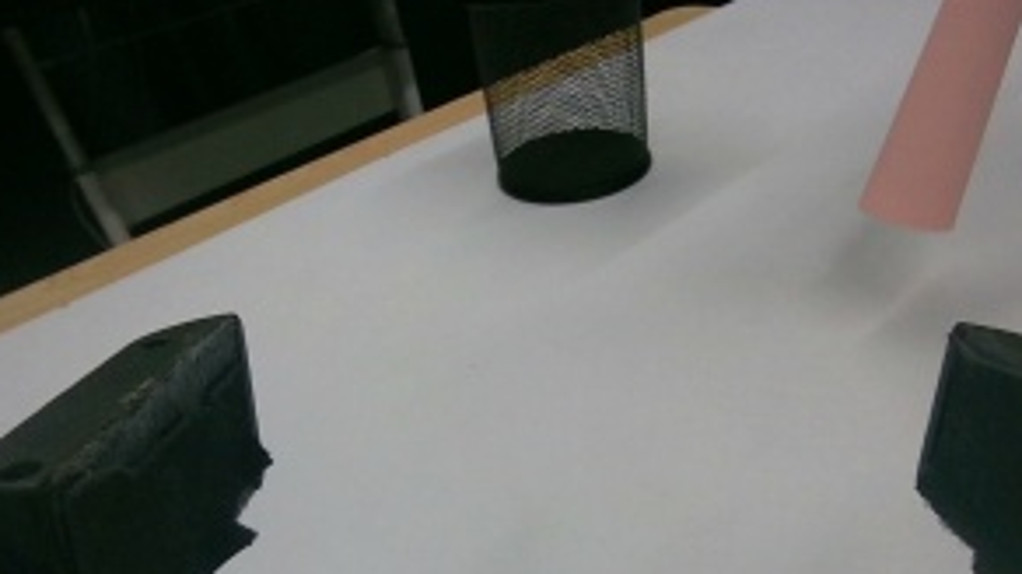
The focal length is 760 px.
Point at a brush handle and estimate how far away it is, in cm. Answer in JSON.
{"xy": [950, 96], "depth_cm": 22.7}
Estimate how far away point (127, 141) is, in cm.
153.9
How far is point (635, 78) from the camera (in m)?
0.370
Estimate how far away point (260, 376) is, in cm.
30.4
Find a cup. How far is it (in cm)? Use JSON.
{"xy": [558, 78], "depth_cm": 34.9}
